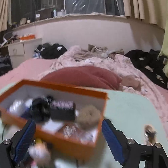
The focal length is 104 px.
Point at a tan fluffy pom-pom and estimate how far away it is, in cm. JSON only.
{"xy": [88, 114], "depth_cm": 20.5}
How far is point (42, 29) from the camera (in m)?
1.391
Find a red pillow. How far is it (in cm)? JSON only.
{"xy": [82, 77], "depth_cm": 38.0}
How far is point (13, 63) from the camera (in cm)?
144.8
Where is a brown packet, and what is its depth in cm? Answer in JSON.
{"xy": [77, 132], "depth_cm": 18.8}
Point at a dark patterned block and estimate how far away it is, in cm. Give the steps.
Location: (62, 110)
Opposite edges: (49, 110), (75, 112)
Apparent span = √((75 - 49)² + (112 - 110)²) = 26 px
Actual span ≈ 5.7 cm
Distance from the camera = focal length · actual span / apparent span = 104 · 5.7 / 26 = 22.8 cm
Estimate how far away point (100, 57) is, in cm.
104.0
